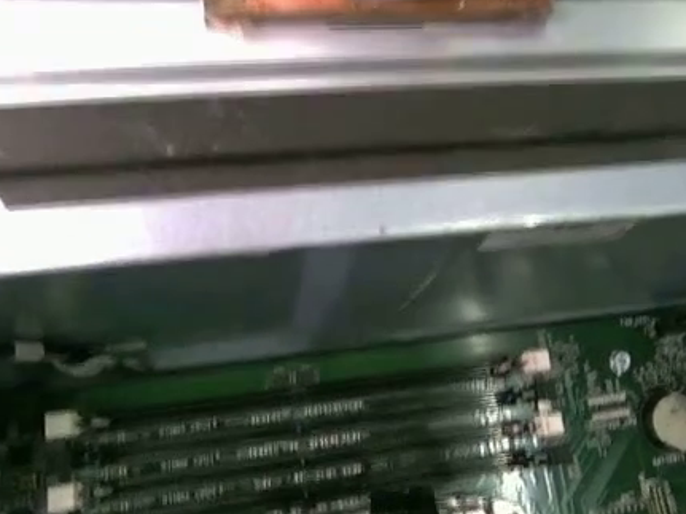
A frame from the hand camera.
Calculate the distance from the spot at pixel (343,484) to the spot at pixel (301,422).
(A) 48 millimeters
(B) 24 millimeters
(C) 96 millimeters
(D) 12 millimeters
=> (B) 24 millimeters
Less than 30 millimeters between the lens and the spot at pixel (137,191)?
(A) Yes
(B) No
=> (B) No
How far apart, point to point, are the spot at pixel (400,23) and the spot at pixel (347,225)?
(A) 2097 millimeters
(B) 483 millimeters
(C) 232 millimeters
(D) 1007 millimeters
=> (C) 232 millimeters
